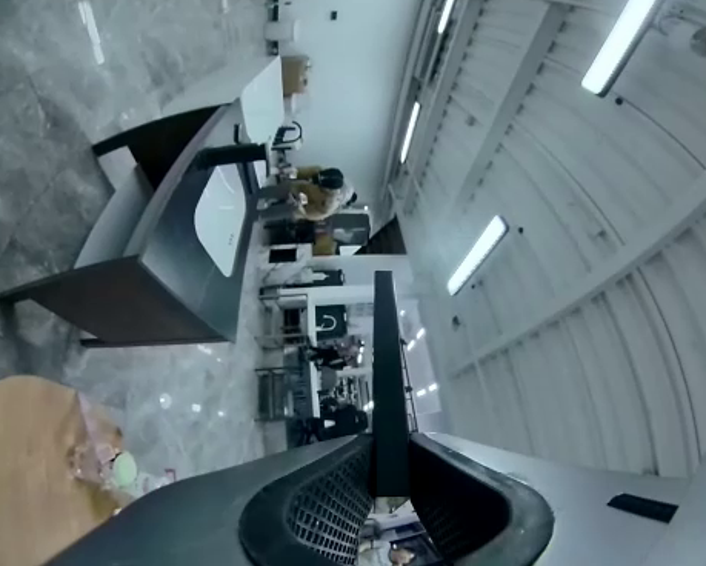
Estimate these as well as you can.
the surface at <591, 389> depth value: 1.064 metres
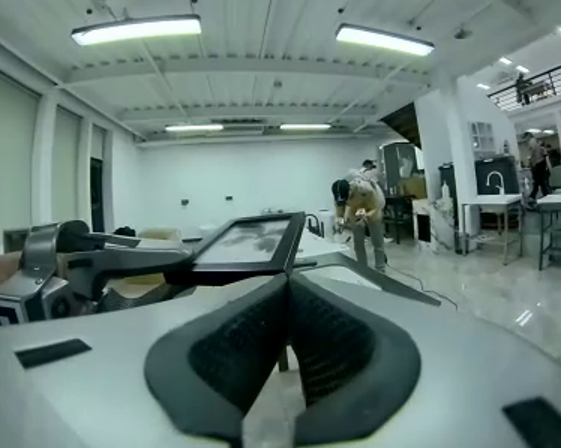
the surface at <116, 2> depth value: 0.969 metres
